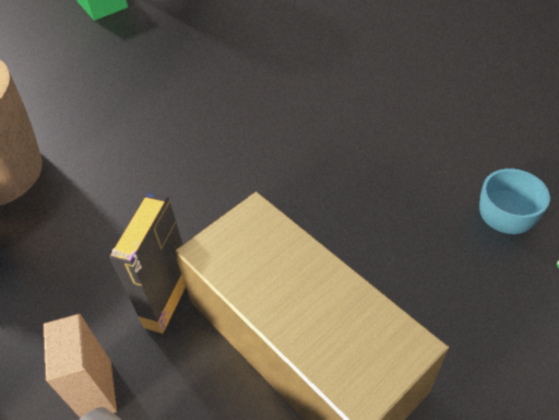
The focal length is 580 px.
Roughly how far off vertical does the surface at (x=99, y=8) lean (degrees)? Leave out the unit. 0
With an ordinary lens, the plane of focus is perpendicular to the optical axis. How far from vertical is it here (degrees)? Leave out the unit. 51
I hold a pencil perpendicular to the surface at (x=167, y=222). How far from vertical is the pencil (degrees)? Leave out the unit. 90
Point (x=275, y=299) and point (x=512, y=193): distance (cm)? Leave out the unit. 18.3
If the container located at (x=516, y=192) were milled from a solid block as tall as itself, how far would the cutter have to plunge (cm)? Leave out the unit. 1.6
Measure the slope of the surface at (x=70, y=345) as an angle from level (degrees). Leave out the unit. 0
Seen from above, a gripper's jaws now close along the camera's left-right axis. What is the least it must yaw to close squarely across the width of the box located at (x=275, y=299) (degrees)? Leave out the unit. 40
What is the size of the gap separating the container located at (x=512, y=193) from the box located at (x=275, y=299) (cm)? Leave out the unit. 10.5
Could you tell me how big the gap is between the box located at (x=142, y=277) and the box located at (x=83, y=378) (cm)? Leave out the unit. 2.4
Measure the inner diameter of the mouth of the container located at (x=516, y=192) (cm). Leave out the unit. 3.4
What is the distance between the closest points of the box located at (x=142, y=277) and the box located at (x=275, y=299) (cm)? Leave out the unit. 0.7
